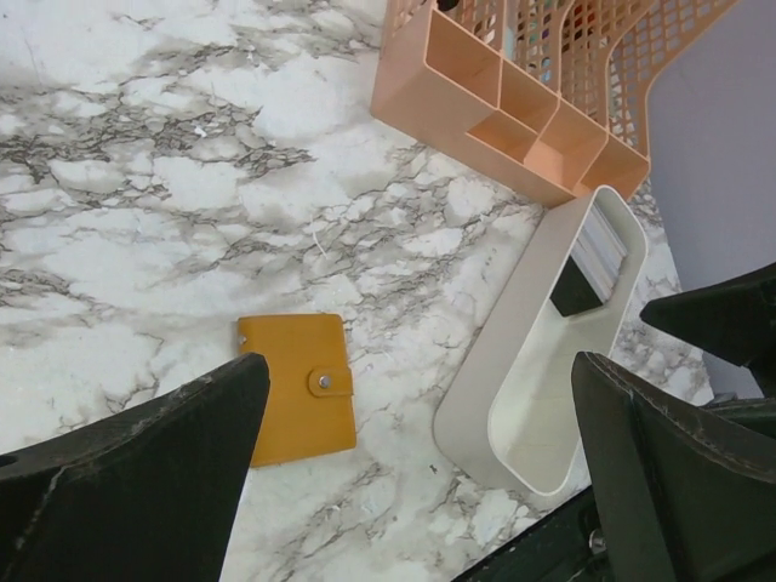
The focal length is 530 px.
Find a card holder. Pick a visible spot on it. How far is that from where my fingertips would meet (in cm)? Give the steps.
Where the fingertips would meet: pixel (421, 363), depth: about 14.9 cm
Card holder: pixel (295, 404), depth: about 37.4 cm
Ahead = object depth - fingertip depth = 37.4 - 14.9 = 22.5 cm
Right of the fingertips: about -10.1 cm
Down from the fingertips: about 5.8 cm
Distance = sqrt(ahead^2 + right^2 + down^2) = sqrt(22.5^2 + (-10.1)^2 + 5.8^2) = 25.3 cm
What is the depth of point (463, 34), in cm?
46.6
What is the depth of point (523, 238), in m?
0.590
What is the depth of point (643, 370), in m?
0.681
